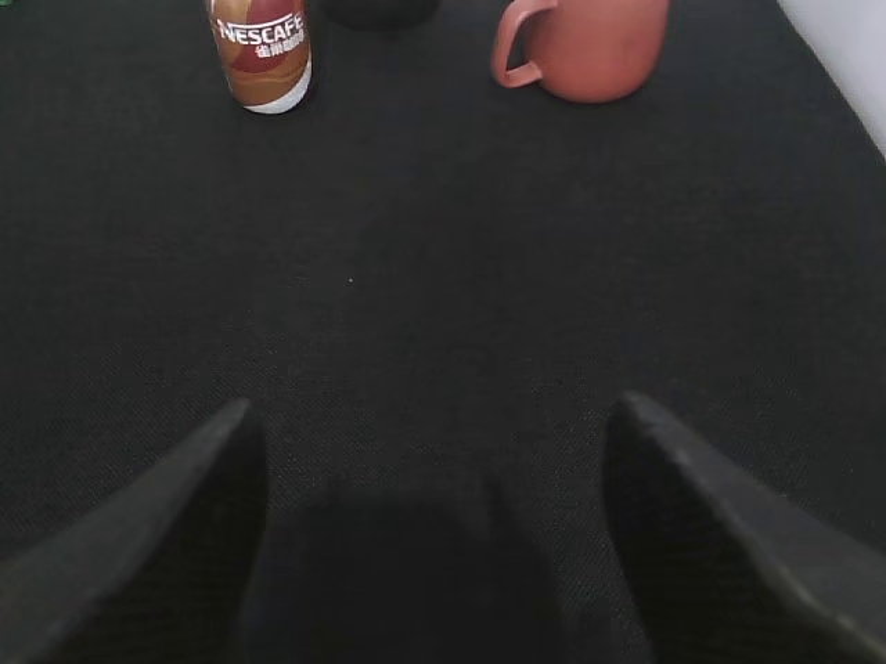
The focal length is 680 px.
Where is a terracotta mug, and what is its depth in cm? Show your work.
Position in the image: (582, 46)
Edges: (493, 51), (659, 51)
Span in the image = 659 - 493 = 166 px
Real span: about 9.4 cm
Distance = focal length * real span / span in the image = 680 * 9.4 / 166 = 38.5 cm
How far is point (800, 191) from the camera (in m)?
0.35
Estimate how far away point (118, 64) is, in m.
0.41
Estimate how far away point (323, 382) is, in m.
0.28
